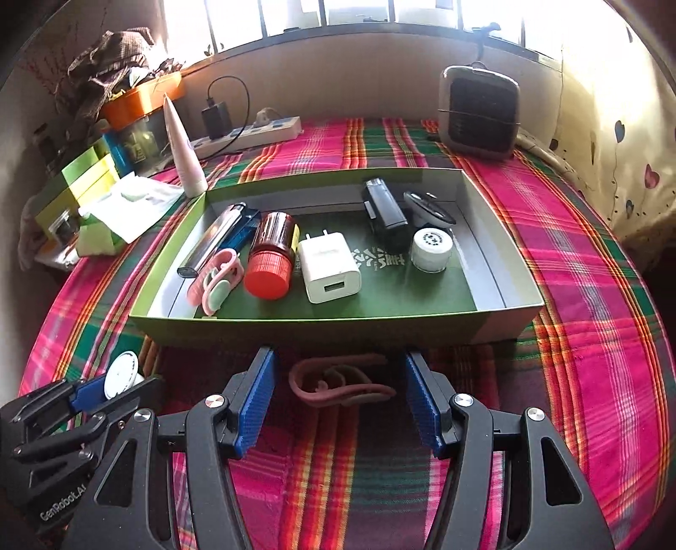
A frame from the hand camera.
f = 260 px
Which of the two, the small dark heater at (480, 112) or pixel (423, 447), is further from the camera? Answer: The small dark heater at (480, 112), I'd say.
Tell me how far it is between the small white jar at (431, 250) and the white charger at (330, 267). Use millimetres. A rough figure will do. Answer: Just about 65 mm.
Give the 3D distance separating the box at (317, 328) and the red-capped bottle at (271, 262). Use millimetres. A rough figure will do. Answer: The distance is about 54 mm.
How far off is the pink clip at (338, 383) from whoever took this picture, in millimetres? A rough figure will do. Answer: Looks like 120 mm.
For the box at (317, 328) and the small white jar at (431, 250), whose distance to the camera is larger? Answer: The small white jar is farther.
If I'm looking through this camera, how far away is pixel (198, 290), in millimetres? A rough figure will do. Answer: Roughly 160 mm from the viewpoint.
